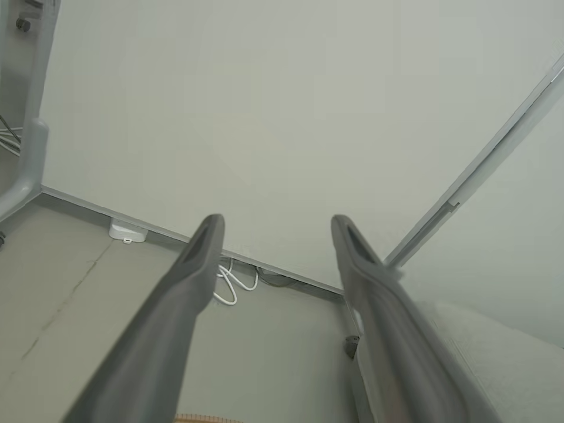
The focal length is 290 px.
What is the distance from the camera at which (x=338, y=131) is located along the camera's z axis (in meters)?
0.667

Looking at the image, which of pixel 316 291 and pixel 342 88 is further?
pixel 316 291

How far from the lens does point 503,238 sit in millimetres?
870

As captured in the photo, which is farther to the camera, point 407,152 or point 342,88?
point 407,152

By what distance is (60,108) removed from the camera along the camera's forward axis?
1.982 feet

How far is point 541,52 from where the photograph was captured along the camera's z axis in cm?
58.8

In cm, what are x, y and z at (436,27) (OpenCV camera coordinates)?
(31.7, -37.7, 55.8)

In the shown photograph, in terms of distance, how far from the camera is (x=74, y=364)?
51.2cm

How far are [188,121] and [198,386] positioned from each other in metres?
0.557

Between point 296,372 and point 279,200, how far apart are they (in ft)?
1.430

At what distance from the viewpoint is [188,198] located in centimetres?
74.0

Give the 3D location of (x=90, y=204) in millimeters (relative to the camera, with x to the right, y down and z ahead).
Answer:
(-484, -19, 730)

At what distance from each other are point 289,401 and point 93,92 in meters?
0.799

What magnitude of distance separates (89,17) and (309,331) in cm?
90.8

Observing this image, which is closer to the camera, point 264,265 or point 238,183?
point 238,183

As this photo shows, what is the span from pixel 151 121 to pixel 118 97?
0.079 m

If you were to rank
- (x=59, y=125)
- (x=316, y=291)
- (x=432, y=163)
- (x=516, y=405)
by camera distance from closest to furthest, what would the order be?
(x=516, y=405) → (x=59, y=125) → (x=432, y=163) → (x=316, y=291)

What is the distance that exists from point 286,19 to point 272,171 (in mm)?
324

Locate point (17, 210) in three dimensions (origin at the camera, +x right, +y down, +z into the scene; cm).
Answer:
(-59.1, -0.3, 63.5)

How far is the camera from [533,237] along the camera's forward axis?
0.873 m

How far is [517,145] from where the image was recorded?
0.706m

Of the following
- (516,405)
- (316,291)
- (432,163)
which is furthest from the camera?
(316,291)

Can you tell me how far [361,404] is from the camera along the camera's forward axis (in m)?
0.640
